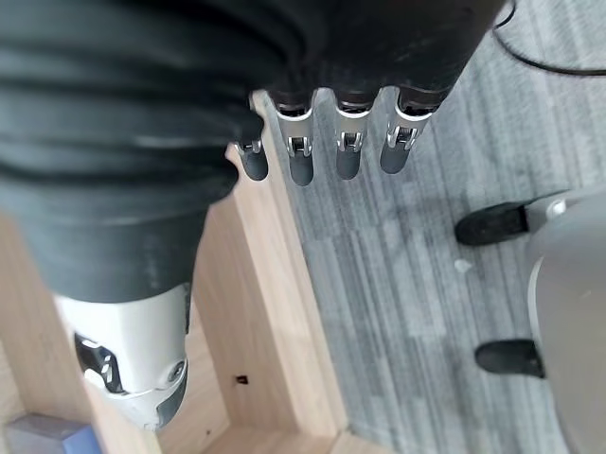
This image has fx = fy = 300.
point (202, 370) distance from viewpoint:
77.5 cm
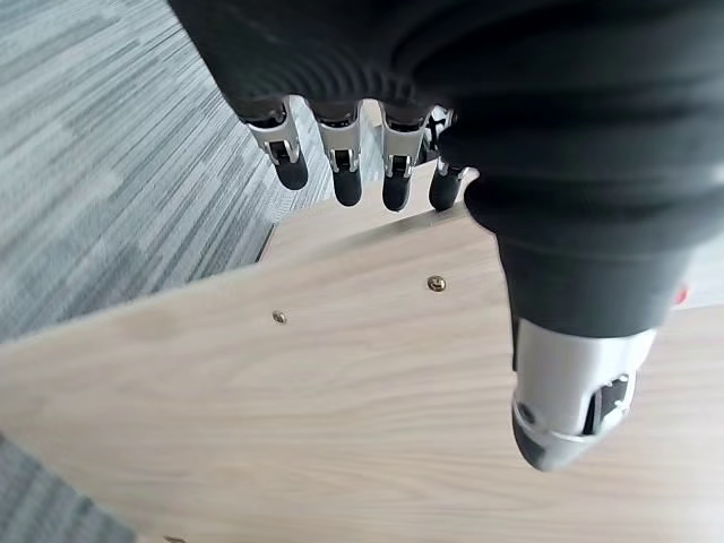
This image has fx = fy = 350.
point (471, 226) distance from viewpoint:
14.0 cm
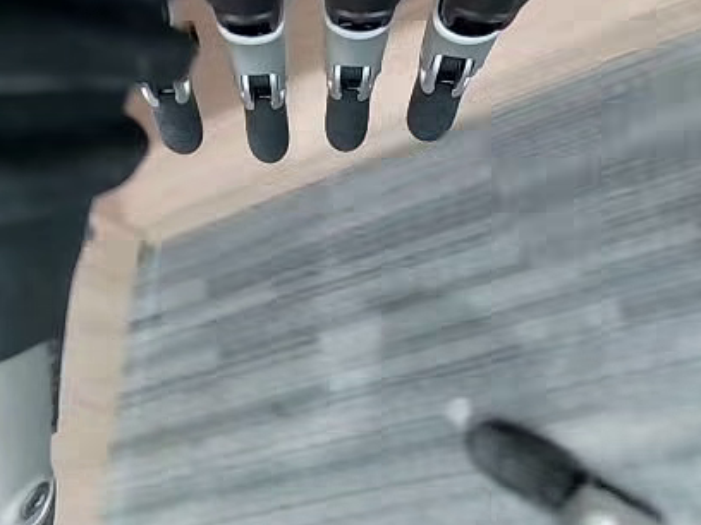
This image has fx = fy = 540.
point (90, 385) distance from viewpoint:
60.5 cm
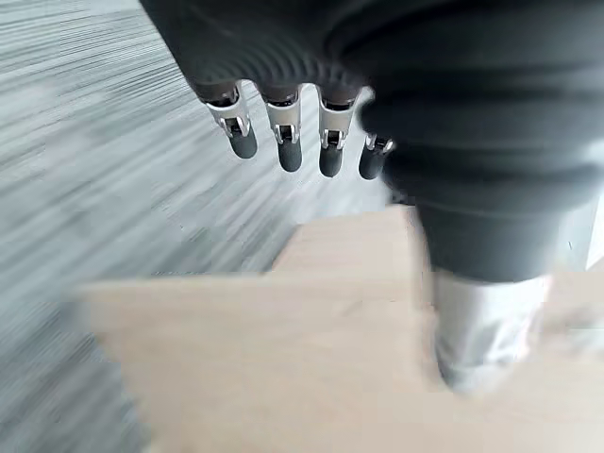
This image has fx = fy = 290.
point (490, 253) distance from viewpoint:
6.4 cm
